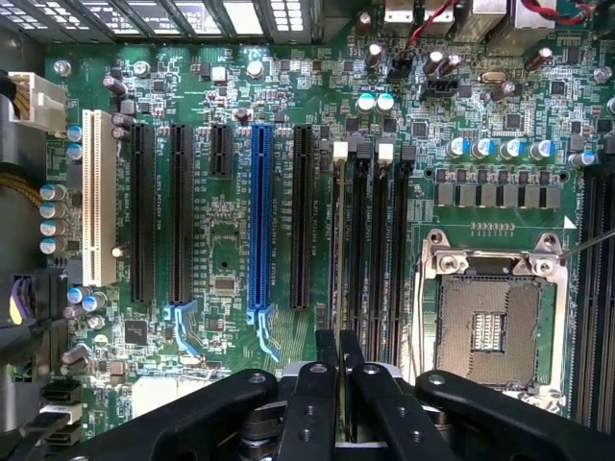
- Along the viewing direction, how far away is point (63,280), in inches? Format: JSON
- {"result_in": 7.6}
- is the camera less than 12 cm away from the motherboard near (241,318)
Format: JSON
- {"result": false}
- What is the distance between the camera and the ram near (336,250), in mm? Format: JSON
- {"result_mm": 189}
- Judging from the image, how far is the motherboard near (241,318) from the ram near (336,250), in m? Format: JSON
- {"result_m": 0.061}
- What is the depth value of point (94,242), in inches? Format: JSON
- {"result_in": 7.2}
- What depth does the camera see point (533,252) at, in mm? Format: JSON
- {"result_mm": 188}
